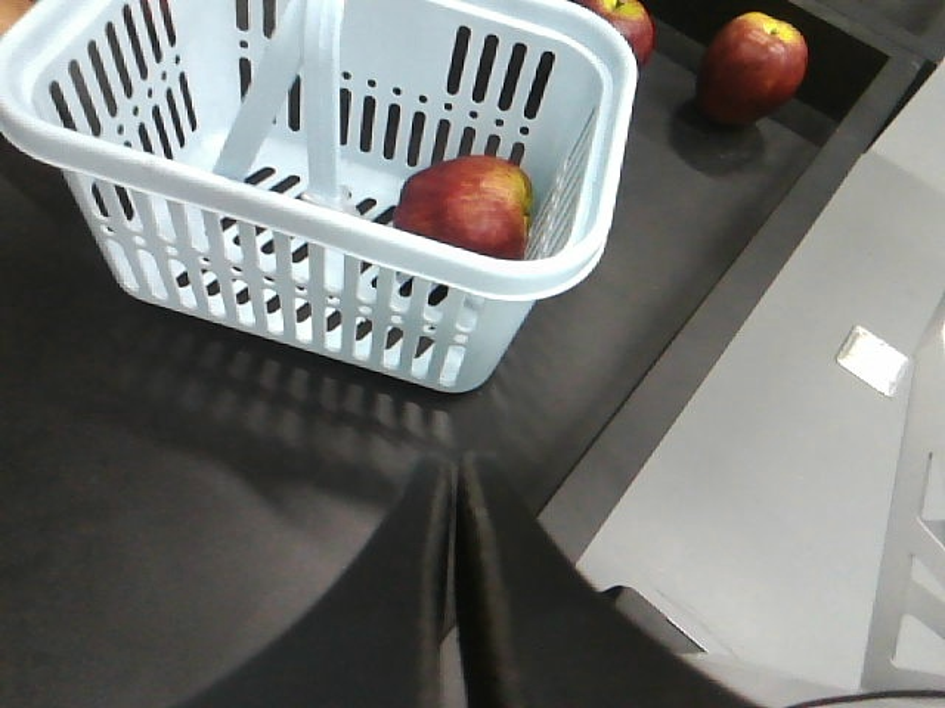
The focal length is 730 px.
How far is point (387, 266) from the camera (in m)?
0.288
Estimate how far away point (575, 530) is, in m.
0.318
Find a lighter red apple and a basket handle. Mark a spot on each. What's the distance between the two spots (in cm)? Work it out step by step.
Lighter red apple: pixel (753, 67), depth ≈ 54.7 cm
Basket handle: pixel (306, 40), depth ≈ 23.7 cm
Gap in the image plane ≈ 28.7 cm
Depth gap = 54.7 − 23.7 = 31.0 cm
Total distance = √(gap in the image plane² + depth gap²) = √(28.7² + 31.0²) = 42.2 cm
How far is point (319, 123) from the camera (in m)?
0.251
